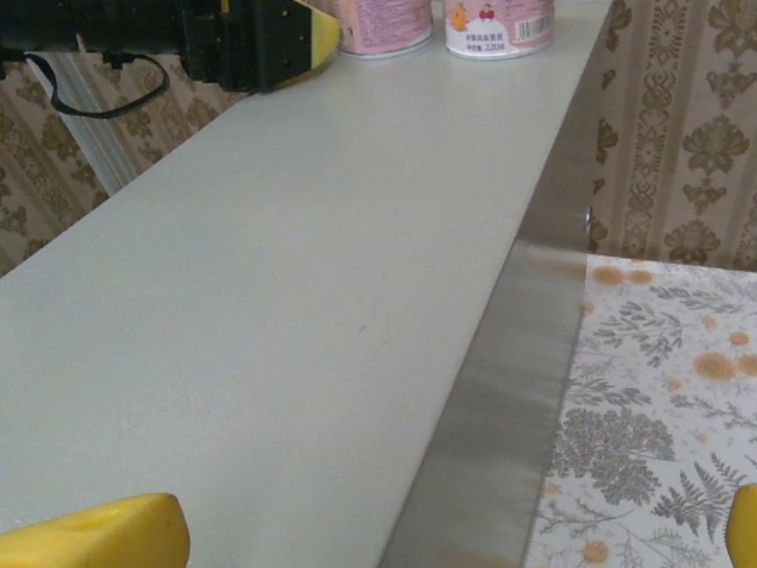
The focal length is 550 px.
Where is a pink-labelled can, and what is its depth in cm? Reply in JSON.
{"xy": [497, 16], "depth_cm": 33.4}
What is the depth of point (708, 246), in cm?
70.3
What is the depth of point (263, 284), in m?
0.211
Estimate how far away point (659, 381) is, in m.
0.582
